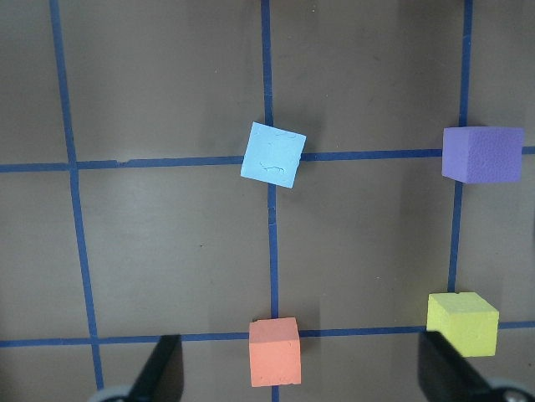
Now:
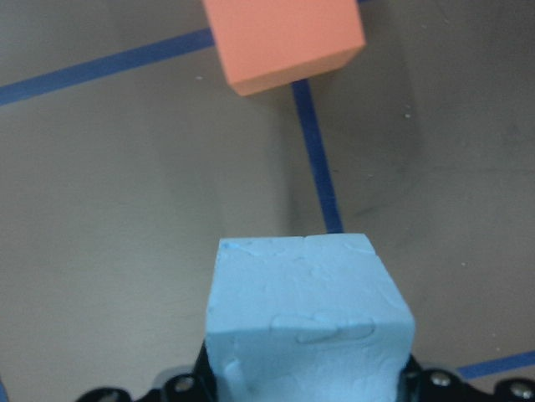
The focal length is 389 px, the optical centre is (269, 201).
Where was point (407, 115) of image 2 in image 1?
[313, 14]
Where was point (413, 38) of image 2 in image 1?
out of view
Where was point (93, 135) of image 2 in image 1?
out of view
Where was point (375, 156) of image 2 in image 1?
[294, 31]
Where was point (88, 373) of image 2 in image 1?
[122, 117]
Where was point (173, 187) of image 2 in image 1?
[191, 23]
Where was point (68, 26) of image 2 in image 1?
out of view
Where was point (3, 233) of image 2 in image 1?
[96, 27]
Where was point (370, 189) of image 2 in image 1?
[289, 47]
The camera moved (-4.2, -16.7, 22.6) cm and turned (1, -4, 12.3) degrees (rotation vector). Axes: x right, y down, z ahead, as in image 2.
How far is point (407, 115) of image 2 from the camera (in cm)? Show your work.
Match in image 1: (313, 14)
Lens distortion: small
Without the rotation = (313, 14) rotated by (-1, 4, -12.3) degrees = (300, 13)
Shift in x = 300 - 407 = -107 px
Pixels from centre = 300 - 269 = 31 px
Depth = (focal length × move right - pixels from centre × move ahead) / shift = (389 × (-4.2) - 31 × 22.6) / (-107) = (-1633.8 - 700.6) / (-107) = -2334.4 / (-107) = 21.8 cm
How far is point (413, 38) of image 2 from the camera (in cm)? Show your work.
Match in image 1: out of view, so can't triangulate
Estimated depth ≈ 21.1 cm
